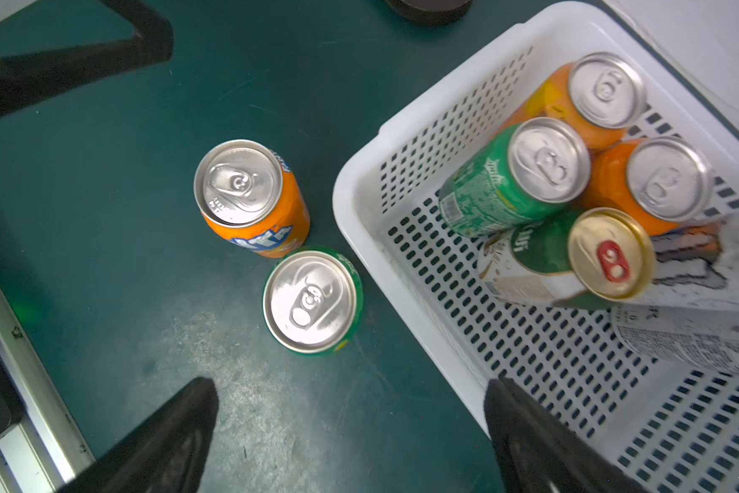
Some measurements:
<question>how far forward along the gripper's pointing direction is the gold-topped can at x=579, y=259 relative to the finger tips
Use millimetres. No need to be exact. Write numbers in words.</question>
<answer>eighty-nine millimetres</answer>
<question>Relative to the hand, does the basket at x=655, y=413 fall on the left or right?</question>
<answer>right</answer>
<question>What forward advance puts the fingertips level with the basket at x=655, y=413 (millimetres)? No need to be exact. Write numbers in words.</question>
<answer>one hundred two millimetres</answer>
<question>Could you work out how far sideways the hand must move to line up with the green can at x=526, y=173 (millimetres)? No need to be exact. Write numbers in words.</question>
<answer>one hundred fifteen millimetres right</answer>
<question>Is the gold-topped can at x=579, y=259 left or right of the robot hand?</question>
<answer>right</answer>
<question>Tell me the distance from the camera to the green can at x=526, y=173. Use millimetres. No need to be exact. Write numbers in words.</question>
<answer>one hundred eighty-one millimetres</answer>
